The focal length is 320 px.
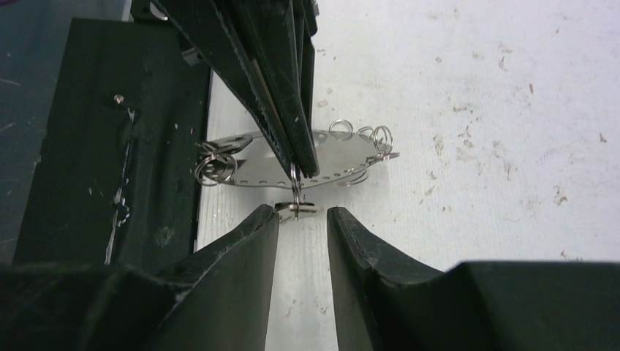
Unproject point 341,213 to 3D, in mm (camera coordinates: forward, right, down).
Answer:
(134, 14, 16)

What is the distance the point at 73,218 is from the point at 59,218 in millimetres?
11

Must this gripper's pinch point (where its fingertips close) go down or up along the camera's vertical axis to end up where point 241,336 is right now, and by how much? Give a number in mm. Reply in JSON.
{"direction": "down", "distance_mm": 22}

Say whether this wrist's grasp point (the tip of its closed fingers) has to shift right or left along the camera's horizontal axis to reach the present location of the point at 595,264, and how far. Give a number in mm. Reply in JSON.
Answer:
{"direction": "right", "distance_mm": 35}

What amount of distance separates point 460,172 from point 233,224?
22.2cm

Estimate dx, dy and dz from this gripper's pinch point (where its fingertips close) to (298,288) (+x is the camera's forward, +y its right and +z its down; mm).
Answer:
(114, -5, 76)

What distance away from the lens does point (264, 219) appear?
0.125m

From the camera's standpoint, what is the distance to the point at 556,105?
34.9 centimetres

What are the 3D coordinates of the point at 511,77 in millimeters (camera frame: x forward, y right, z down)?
(353, 229, -110)

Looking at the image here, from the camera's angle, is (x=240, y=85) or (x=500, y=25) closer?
(x=240, y=85)

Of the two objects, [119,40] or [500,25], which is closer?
[119,40]

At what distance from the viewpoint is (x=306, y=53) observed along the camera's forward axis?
0.176 meters

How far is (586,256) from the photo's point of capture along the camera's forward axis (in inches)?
11.88

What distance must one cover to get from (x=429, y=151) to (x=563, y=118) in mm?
168

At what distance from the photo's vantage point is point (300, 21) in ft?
0.509

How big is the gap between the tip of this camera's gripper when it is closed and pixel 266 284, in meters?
0.039

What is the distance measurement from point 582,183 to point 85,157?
1.577 feet

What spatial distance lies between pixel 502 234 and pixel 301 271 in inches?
7.64

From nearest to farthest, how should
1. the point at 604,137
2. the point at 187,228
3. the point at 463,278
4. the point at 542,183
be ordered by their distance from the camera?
the point at 463,278 < the point at 187,228 < the point at 542,183 < the point at 604,137

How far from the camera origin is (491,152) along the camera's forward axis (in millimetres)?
322

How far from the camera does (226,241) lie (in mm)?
100

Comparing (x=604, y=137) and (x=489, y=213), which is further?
(x=604, y=137)

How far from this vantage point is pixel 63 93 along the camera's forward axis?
286 millimetres

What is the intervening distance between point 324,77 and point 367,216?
0.481ft

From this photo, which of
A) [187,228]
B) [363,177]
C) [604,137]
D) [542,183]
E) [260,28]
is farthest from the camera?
[604,137]

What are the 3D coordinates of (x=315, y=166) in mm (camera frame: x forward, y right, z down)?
(151, 4, -4)

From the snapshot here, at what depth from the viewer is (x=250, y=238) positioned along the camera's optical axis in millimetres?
103
